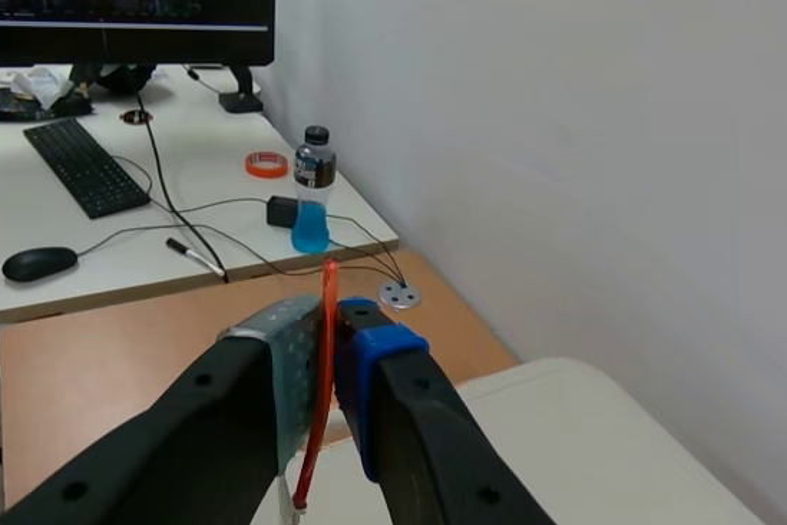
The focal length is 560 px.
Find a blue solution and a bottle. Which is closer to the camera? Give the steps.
Blue solution: pixel (310, 230), depth ≈ 99.5 cm
Bottle: pixel (316, 161), depth ≈ 89.4 cm
Compare the depths: 89.4 < 99.5
Closer to the camera: bottle
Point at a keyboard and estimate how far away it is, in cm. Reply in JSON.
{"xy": [93, 178], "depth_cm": 106.9}
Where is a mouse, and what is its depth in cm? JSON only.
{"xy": [33, 264], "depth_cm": 84.7}
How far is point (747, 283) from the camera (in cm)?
55.1
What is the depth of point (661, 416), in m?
0.68
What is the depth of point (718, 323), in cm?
58.7
